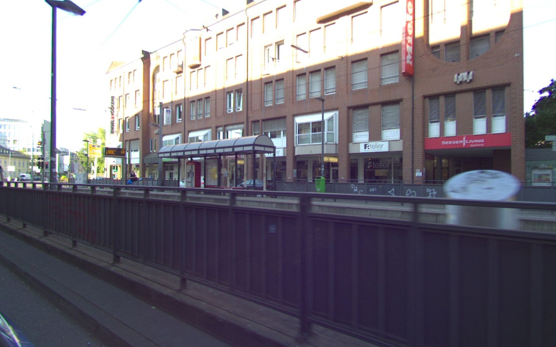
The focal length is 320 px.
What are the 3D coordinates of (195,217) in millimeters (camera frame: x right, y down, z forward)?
(-2826, 1461, 10887)

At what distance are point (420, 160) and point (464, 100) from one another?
4.11 metres

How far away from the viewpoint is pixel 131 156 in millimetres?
44014

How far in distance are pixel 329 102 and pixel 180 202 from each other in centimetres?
1359

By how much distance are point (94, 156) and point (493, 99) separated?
172 ft

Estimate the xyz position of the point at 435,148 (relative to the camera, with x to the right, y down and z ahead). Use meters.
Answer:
(9.74, -1.50, 20.33)

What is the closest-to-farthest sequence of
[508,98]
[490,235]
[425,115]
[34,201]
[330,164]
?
1. [34,201]
2. [490,235]
3. [508,98]
4. [425,115]
5. [330,164]

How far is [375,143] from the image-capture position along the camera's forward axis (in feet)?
73.5

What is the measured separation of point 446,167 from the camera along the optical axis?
30.5m

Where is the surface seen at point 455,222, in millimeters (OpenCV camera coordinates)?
(4993, 1348, 9277)

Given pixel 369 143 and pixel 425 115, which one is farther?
pixel 369 143

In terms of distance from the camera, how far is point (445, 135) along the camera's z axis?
1991cm

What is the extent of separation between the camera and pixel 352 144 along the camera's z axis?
23.6m

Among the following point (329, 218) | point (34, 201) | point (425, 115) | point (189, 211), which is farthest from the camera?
point (425, 115)

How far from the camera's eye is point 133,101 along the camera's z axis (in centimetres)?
4327

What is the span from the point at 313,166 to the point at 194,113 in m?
14.9

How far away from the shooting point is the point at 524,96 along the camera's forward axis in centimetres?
1746

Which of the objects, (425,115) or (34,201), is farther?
(425,115)

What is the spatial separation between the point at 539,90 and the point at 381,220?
1997 cm

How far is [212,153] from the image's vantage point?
1673 cm

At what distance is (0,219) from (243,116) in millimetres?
23431

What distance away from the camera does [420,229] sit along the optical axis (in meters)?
8.59

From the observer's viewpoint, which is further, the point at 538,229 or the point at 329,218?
the point at 329,218
